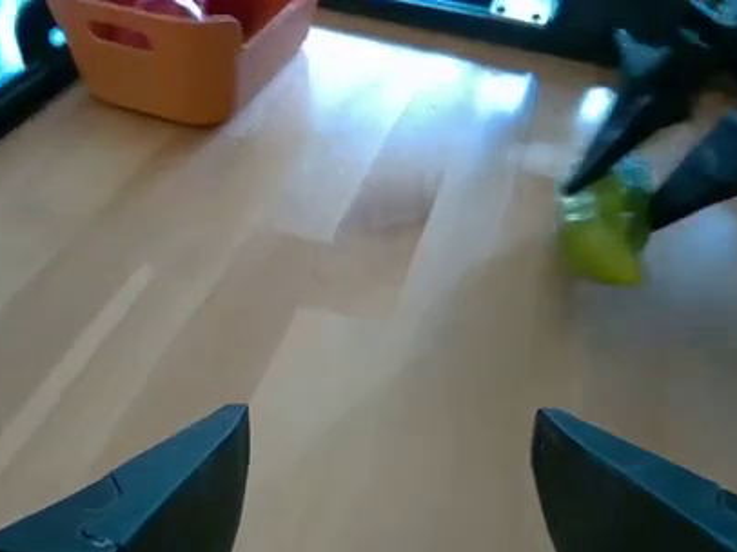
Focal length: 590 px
1. Tell me the gap between the fingertips and the orange basket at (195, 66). In inches, please. Tell me briefly.
About 13.1 in.
